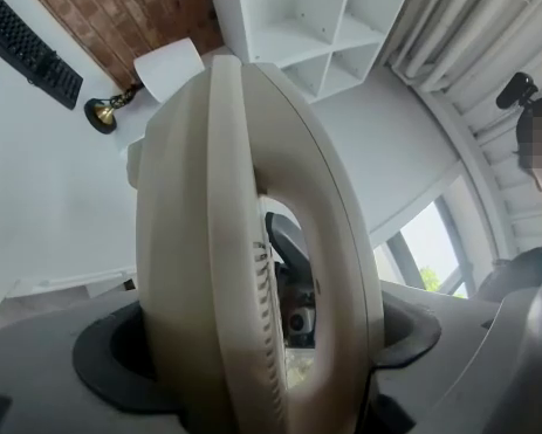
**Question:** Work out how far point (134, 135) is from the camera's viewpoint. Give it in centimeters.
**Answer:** 44.9

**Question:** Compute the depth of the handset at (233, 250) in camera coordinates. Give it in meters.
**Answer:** 0.056

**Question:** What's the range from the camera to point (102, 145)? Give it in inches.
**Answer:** 14.9

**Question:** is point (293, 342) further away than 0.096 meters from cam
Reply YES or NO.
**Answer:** YES

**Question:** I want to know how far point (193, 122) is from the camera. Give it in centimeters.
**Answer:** 6.5

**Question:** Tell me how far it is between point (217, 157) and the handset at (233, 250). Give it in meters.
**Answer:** 0.034

